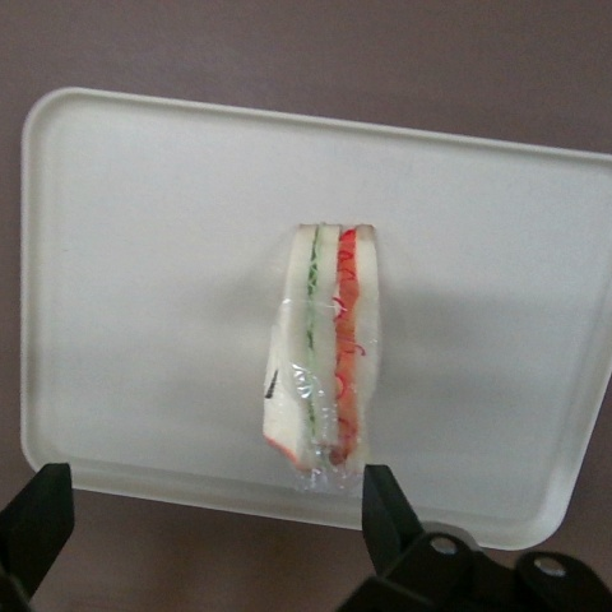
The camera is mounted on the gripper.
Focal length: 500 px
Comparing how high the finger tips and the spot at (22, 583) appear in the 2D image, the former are higher.
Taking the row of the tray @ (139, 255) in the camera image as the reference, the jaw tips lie below it.
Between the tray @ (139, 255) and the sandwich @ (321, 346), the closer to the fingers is the sandwich.
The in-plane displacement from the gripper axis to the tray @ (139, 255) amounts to 0.062 m to the left and 0.063 m up.
